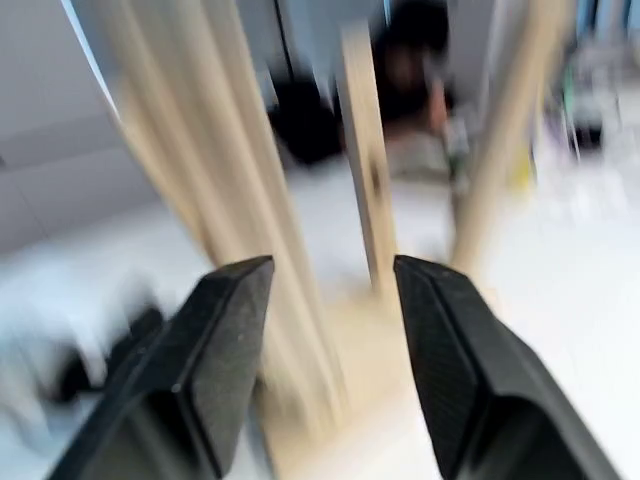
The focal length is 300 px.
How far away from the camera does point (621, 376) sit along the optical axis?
0.273 meters

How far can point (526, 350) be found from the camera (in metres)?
0.057

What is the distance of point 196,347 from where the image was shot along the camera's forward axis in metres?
0.056

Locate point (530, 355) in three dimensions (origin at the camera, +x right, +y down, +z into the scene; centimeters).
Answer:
(3.9, 1.9, 5.7)

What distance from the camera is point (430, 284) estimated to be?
0.069 m

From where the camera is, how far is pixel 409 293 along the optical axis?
8.2 centimetres

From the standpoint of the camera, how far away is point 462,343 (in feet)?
0.188

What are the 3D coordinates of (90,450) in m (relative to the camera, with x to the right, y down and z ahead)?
(-0.035, 0.029, 0.045)

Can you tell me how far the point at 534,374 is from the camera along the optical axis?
54 millimetres

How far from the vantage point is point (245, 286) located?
0.074m

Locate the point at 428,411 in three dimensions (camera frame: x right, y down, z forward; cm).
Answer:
(2.4, 3.6, 7.1)

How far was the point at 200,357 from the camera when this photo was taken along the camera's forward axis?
55mm
